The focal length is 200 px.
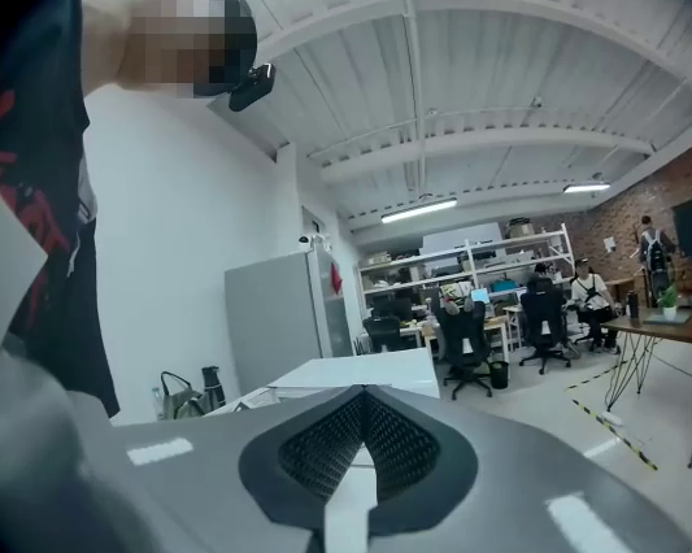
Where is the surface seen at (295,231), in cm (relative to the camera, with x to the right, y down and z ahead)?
(-43.4, -38.3, 166.3)

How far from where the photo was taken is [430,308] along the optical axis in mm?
2591

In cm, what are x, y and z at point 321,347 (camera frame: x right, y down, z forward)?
(-11.4, 31.4, 84.4)

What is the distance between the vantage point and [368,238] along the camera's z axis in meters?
4.074

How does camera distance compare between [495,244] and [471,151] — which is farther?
[495,244]

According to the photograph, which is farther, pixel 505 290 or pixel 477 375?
pixel 505 290

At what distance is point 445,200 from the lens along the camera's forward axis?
8.515 feet

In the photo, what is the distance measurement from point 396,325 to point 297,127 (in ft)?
7.868

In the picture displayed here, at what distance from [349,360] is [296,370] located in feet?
0.607

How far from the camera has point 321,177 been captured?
233.0 centimetres

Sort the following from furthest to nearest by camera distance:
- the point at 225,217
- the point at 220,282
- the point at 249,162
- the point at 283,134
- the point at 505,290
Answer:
the point at 505,290 → the point at 283,134 → the point at 249,162 → the point at 225,217 → the point at 220,282

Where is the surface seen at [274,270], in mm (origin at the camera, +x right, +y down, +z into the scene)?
(-352, -31, 954)

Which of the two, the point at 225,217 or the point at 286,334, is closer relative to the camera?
the point at 286,334

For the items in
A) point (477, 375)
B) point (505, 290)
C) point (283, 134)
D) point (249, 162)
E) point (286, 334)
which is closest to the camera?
point (286, 334)

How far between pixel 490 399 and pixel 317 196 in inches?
111.25

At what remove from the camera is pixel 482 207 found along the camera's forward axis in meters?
3.281

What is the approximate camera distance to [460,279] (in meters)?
3.077

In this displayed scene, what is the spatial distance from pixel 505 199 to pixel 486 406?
12.560ft

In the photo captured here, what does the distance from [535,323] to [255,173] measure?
3.335m

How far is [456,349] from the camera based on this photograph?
1771mm

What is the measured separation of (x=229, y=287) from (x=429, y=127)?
2.378 m

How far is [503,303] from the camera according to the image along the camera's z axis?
8.604 ft

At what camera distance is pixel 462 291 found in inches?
65.75
